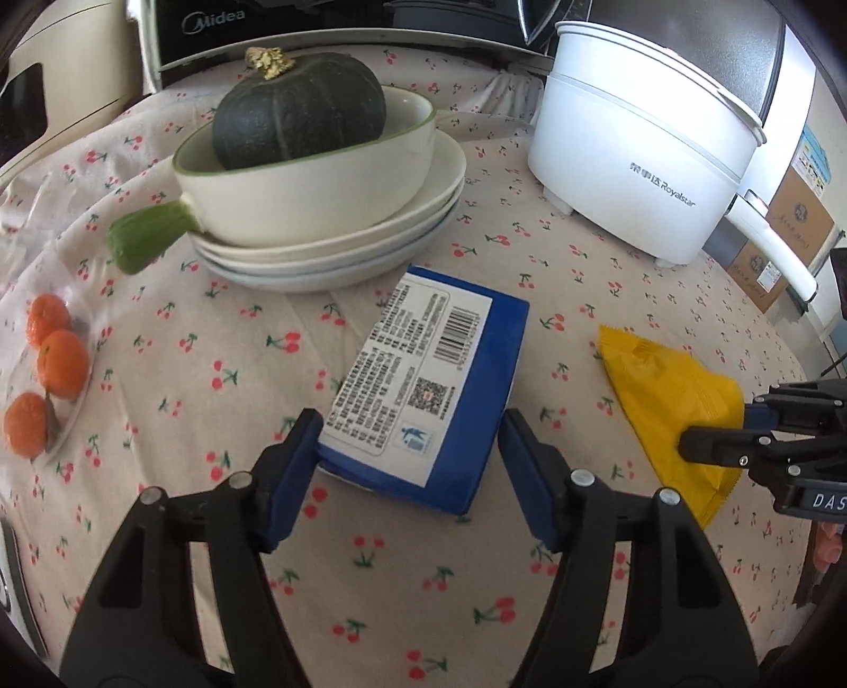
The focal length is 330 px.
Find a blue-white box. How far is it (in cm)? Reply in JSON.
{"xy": [410, 428], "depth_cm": 10.5}
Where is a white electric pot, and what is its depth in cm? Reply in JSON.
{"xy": [642, 144], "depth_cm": 16.1}
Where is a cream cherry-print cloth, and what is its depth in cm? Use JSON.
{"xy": [389, 591], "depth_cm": 9.0}
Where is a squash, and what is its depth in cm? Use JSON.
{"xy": [316, 103], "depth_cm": 11.5}
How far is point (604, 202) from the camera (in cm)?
21.2
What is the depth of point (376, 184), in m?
0.126
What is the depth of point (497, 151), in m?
0.302
